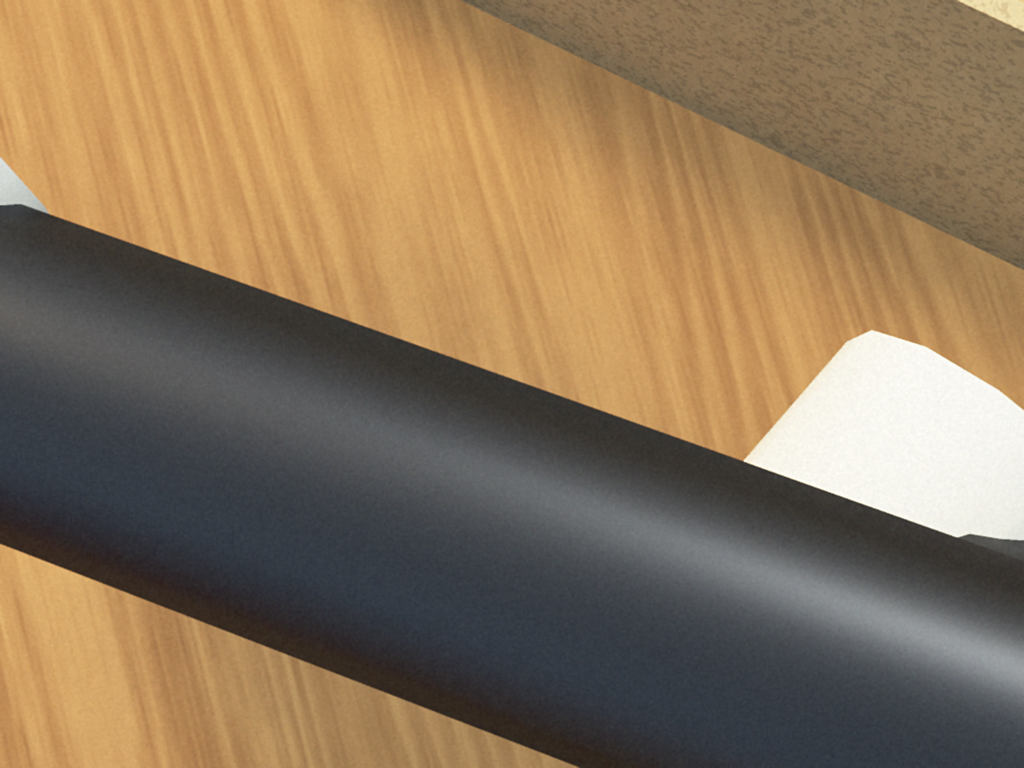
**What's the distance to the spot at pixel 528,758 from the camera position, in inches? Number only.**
37.4

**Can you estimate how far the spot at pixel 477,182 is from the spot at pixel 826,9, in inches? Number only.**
6.3

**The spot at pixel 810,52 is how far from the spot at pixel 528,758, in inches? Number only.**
8.9

